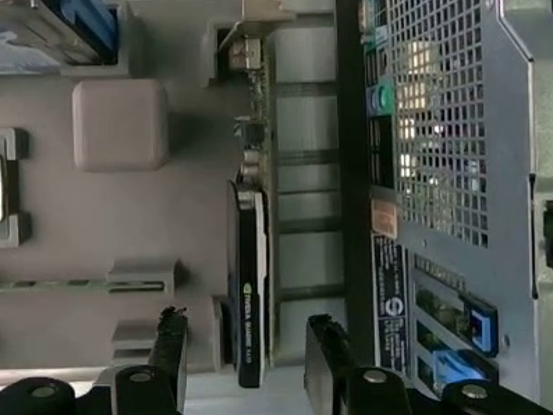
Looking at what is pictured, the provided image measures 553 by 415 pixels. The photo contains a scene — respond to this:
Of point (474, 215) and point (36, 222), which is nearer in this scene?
point (474, 215)

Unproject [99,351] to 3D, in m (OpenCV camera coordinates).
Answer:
(-0.101, 0.082, 0.312)

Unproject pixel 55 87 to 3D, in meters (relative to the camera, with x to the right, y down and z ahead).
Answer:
(-0.123, -0.067, 0.291)

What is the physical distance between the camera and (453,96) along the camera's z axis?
20.3 centimetres

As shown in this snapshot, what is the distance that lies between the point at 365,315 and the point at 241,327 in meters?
0.099

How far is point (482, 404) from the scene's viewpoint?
10.1 centimetres

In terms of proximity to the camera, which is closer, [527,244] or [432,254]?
[527,244]

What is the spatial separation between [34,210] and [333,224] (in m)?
0.172

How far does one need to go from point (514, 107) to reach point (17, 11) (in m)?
0.154

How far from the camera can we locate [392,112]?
0.268 m

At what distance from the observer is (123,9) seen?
256 millimetres

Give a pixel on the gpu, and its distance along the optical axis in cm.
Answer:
(252, 245), 23.9 cm

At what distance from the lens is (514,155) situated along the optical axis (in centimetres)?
16.7

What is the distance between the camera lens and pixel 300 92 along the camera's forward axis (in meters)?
0.316

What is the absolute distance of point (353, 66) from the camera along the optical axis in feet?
0.981

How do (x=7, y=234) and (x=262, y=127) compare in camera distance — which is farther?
(x=7, y=234)

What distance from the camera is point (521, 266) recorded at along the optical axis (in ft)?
0.550

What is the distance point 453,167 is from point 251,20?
9.1 cm
